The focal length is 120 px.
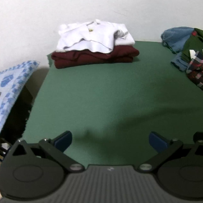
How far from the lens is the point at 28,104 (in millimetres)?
523

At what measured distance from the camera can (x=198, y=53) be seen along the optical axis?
267 mm

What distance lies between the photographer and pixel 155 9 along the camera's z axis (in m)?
0.360

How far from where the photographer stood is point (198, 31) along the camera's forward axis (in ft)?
0.916

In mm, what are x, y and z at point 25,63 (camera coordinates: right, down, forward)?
(-349, -171, 437)

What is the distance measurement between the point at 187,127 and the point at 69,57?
1.146 ft

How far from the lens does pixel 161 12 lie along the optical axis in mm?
367

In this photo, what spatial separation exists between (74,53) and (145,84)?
0.213 metres

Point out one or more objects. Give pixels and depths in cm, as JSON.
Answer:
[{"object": "folded maroon garment", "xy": [95, 58], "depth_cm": 33.5}, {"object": "white wall", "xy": [28, 21], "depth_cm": 36.3}, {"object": "white collared shirt", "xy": [93, 35], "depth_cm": 32.6}]

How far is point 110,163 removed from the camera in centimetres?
17.2

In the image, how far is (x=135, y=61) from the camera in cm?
35.6

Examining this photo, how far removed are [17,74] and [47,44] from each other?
0.196 m

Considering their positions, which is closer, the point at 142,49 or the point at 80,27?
the point at 80,27

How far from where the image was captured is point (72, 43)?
0.310m

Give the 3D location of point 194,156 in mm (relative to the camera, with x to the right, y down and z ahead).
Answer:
(62, 37, 55)

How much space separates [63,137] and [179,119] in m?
0.227

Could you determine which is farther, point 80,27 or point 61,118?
point 80,27

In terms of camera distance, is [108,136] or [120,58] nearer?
[108,136]
